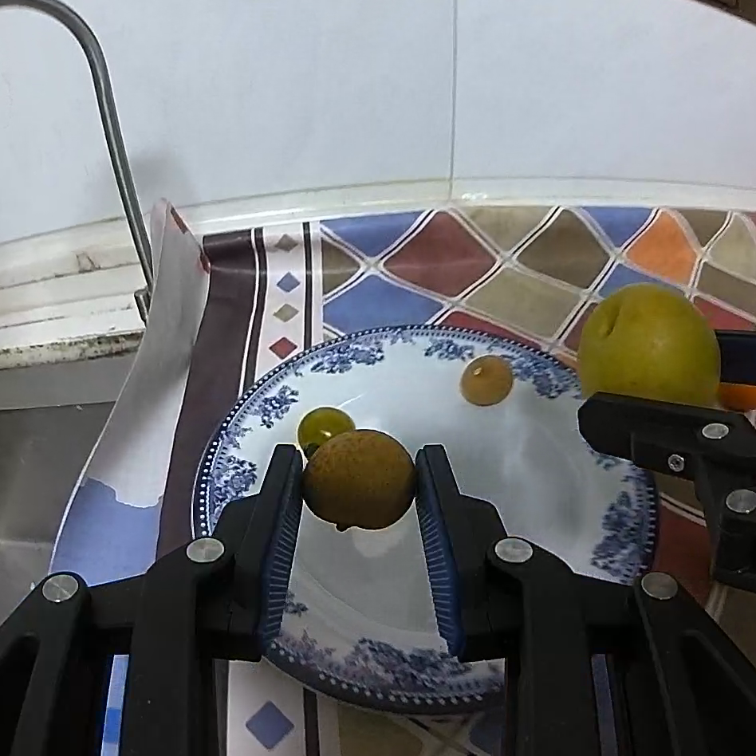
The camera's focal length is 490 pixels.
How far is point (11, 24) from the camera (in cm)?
23.9
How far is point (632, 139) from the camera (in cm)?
36.6
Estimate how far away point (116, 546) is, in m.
0.20
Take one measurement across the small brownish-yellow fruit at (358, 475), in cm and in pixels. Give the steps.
Actual span ≈ 2.4 cm
Edge pixels: (358, 429), (360, 528)
Span in pixels = √((360 − 358)² + (528 − 429)²) = 99 px
